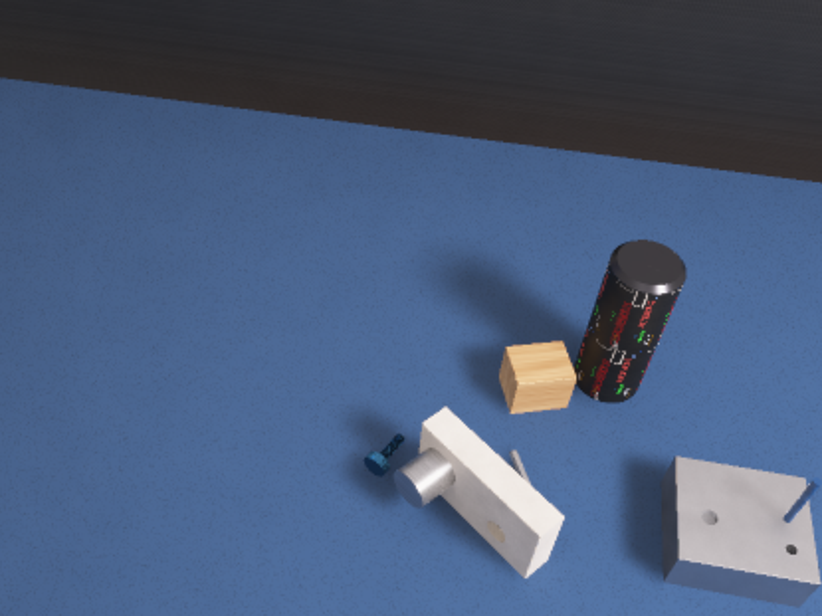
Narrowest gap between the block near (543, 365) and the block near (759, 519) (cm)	9.0 centimetres
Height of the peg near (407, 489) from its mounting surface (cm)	3.1 centimetres
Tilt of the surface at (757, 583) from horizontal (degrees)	89 deg
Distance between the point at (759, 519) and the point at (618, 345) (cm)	15.2 centimetres
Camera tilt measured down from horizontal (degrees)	47 deg
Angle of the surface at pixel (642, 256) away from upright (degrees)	90 deg
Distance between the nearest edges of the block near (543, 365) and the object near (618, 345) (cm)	1.3 centimetres
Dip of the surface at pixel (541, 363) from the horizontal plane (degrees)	0 deg
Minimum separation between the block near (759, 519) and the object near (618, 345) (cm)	7.2 centimetres
